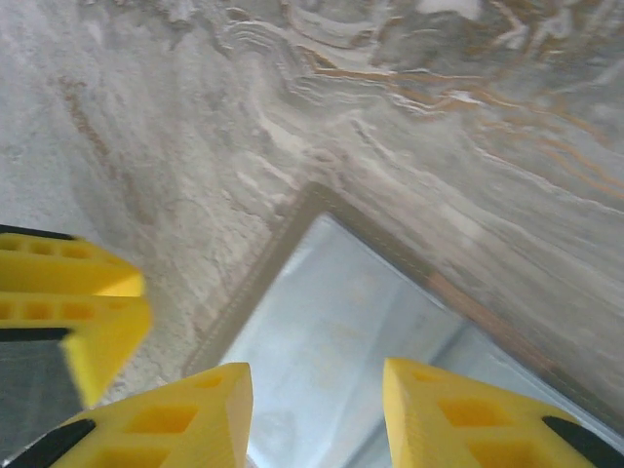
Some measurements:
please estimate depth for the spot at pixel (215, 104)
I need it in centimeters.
Around 18 centimeters.

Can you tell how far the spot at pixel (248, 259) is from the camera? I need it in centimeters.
About 16 centimeters from the camera.

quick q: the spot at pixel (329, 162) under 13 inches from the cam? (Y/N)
Y.

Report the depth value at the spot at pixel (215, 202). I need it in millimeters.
About 174 millimeters.

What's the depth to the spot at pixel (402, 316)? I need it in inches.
Its depth is about 5 inches.

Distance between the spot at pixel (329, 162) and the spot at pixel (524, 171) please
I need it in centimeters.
About 7 centimeters.

